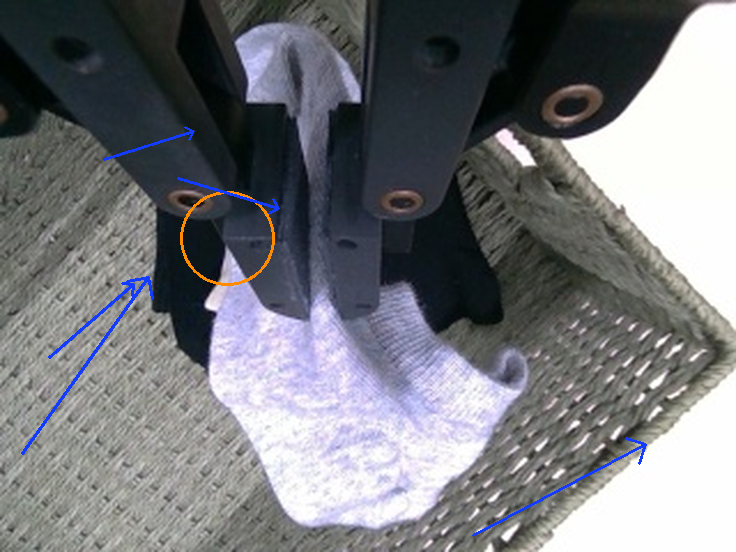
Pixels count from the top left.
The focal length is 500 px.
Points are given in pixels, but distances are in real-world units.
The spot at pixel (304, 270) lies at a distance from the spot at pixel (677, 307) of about 142 millimetres.
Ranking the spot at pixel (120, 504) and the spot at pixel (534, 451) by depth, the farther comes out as the spot at pixel (120, 504).
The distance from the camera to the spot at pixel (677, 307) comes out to 177 millimetres.
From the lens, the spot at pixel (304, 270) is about 105 millimetres away.
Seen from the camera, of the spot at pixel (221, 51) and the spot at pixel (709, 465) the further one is the spot at pixel (709, 465).
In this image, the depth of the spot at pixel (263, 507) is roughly 295 millimetres.
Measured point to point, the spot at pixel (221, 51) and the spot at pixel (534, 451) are 198 millimetres apart.
